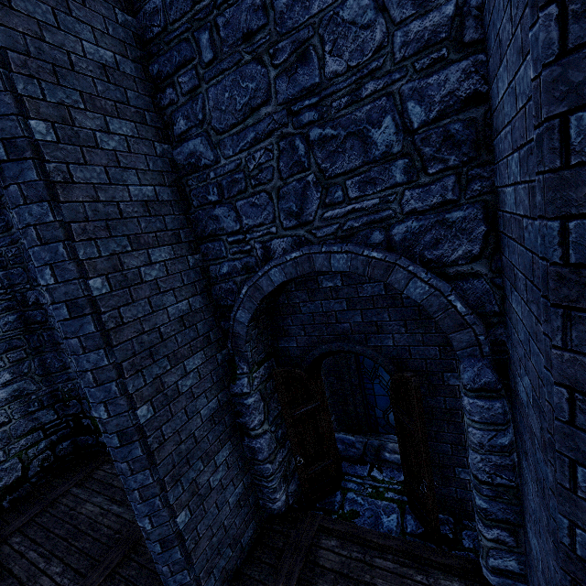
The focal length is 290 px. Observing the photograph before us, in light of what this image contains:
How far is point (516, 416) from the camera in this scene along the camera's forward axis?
271 cm

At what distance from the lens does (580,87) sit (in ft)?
3.30

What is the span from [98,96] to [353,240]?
3.21 m

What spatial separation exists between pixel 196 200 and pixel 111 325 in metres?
1.97

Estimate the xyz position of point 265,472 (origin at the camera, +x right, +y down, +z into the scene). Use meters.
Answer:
(-0.43, 2.86, 4.68)

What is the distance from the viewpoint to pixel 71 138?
293 cm

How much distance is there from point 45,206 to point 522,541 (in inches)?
231

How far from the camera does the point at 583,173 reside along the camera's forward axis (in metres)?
1.06

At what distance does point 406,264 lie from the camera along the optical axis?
2.99m

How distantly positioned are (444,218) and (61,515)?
889 cm

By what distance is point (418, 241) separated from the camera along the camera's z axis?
2.95 metres

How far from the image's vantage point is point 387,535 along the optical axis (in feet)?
14.2

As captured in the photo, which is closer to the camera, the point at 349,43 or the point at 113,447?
the point at 349,43

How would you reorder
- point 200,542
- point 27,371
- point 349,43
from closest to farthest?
point 349,43
point 200,542
point 27,371

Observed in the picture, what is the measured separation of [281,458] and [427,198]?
14.9 feet

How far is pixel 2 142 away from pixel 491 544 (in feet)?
20.9

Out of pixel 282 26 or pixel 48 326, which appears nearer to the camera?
pixel 282 26

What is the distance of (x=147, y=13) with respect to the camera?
141 inches

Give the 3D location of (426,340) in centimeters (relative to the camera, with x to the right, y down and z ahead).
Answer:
(176, 62, 387)

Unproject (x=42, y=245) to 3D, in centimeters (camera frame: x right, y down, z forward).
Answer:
(-237, -45, 277)

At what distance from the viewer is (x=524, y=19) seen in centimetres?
134

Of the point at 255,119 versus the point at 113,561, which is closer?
the point at 255,119

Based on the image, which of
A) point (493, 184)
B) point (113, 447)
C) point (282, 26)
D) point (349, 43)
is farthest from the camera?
point (113, 447)
